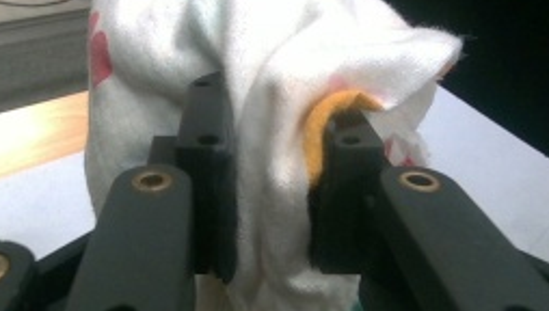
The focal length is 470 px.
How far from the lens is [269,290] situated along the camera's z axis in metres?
0.097

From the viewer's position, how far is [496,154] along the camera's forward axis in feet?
1.895

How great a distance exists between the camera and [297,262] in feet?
0.309

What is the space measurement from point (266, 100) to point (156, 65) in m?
0.035

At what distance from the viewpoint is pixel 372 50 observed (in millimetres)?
101

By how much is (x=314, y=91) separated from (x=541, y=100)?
116.1cm

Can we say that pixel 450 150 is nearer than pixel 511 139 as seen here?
Yes

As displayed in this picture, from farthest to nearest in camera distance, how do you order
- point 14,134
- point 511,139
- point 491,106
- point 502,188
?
point 491,106, point 511,139, point 502,188, point 14,134

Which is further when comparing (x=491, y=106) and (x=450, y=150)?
(x=491, y=106)

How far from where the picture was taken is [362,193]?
0.291 feet

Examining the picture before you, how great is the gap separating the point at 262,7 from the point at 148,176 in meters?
0.051

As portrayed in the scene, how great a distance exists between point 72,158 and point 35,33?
1.531 meters

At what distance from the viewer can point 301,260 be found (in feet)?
0.310

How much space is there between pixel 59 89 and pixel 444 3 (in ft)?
3.801

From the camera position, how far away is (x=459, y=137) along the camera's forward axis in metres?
0.581

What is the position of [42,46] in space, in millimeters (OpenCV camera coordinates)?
(-837, -394, 1612)

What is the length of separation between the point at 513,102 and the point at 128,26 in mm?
1183

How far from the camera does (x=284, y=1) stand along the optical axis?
4.31 inches

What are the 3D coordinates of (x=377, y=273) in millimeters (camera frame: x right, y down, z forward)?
(18, 21, 84)

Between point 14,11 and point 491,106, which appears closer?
point 491,106

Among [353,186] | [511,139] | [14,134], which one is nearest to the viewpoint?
[353,186]

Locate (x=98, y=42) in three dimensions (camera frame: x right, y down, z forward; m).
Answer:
(-0.049, -0.031, 0.126)

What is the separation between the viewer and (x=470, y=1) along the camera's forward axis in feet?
3.845
